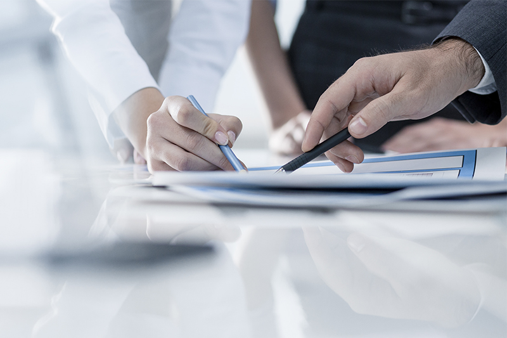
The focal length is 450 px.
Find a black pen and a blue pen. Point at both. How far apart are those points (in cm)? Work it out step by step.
Black pen: at (315, 151), depth: about 42.8 cm
Blue pen: at (222, 147), depth: about 43.2 cm
Gap in the image plane: about 8.9 cm
Depth gap = 43.2 - 42.8 = 0.4 cm
Distance = sqrt(gap in the image plane^2 + depth gap^2) = sqrt(8.9^2 + 0.4^2) = 8.9 cm
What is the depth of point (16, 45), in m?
0.542
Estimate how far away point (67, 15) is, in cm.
53.1
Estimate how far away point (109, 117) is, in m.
0.555
